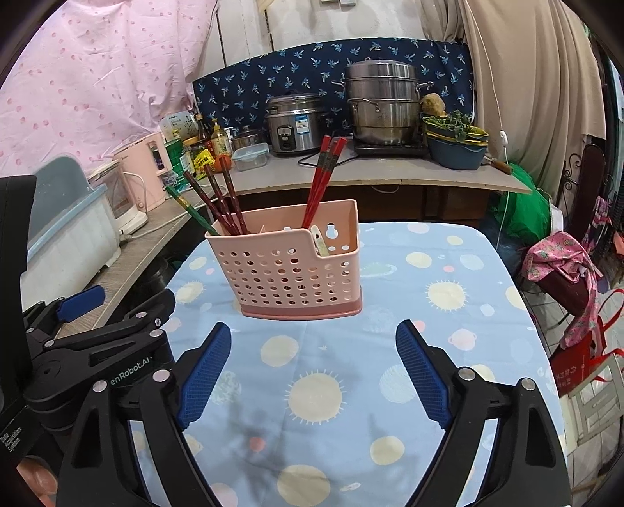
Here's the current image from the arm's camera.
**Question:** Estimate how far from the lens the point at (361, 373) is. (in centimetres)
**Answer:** 26.3 cm

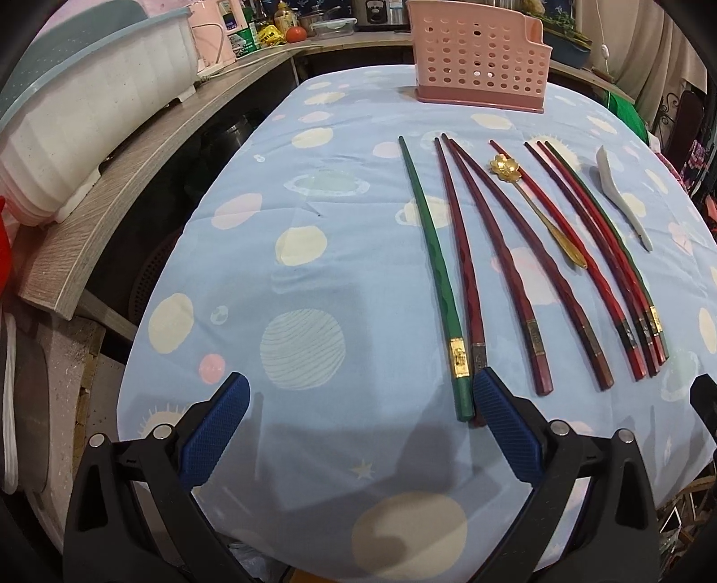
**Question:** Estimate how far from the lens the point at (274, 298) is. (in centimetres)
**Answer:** 16.0 cm

